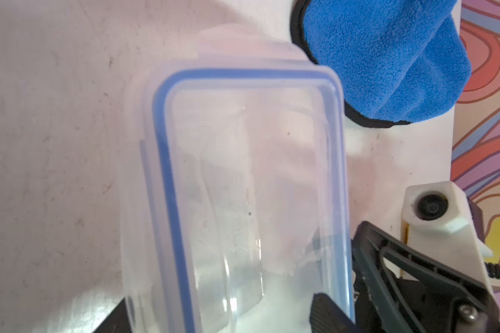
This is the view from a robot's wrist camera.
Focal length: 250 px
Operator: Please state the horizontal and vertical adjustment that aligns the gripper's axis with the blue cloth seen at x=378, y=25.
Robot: right: 11.7 cm, then up: 9.2 cm
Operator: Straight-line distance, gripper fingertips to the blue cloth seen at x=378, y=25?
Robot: roughly 21.3 cm
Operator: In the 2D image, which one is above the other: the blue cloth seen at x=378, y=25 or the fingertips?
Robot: the blue cloth seen at x=378, y=25
